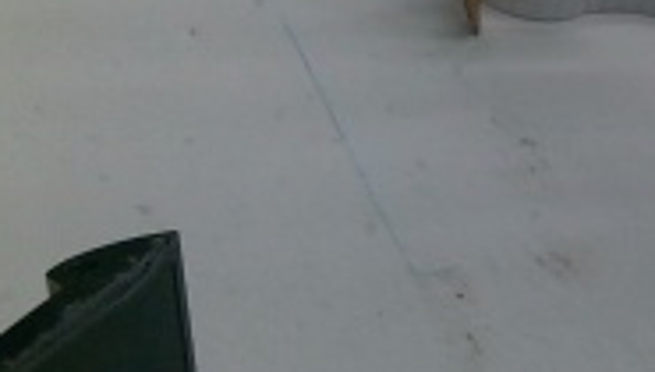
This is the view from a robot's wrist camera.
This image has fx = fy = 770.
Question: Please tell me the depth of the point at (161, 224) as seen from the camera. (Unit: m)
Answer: 0.21

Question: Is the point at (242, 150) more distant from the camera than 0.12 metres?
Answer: yep

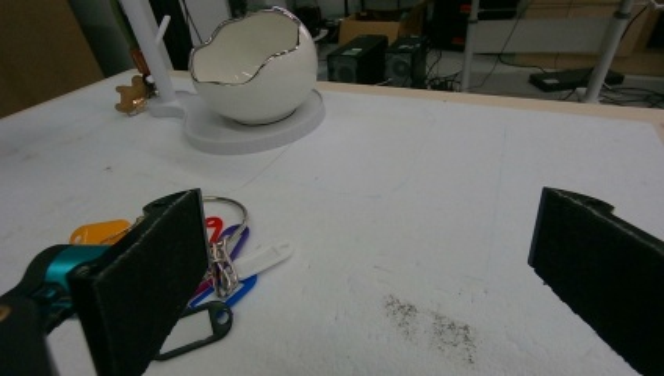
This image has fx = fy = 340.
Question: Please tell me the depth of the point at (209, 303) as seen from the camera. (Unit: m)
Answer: 0.19

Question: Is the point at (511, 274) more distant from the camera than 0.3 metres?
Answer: nope

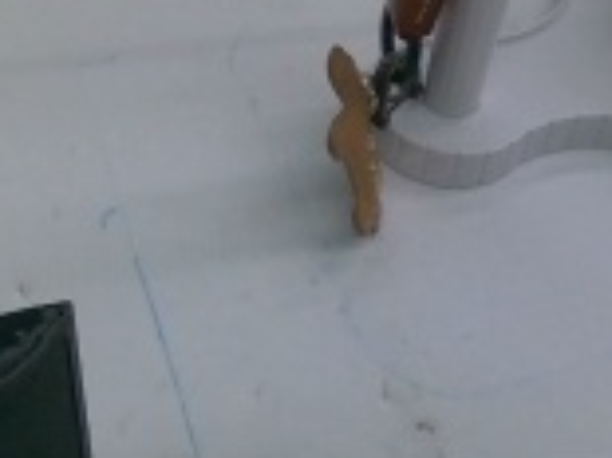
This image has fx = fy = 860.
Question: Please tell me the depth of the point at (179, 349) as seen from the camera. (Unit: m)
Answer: 0.25

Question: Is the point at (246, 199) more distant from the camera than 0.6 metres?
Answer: nope

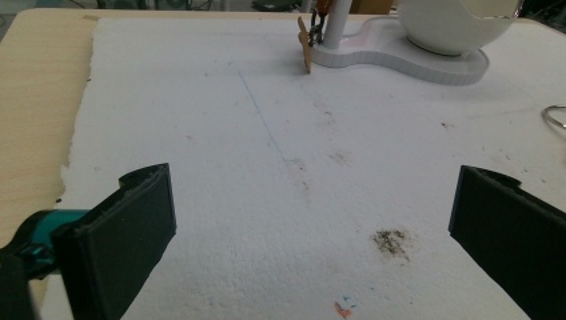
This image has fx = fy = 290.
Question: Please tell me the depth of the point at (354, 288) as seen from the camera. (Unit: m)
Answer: 0.15

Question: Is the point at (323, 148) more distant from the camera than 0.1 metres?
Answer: yep

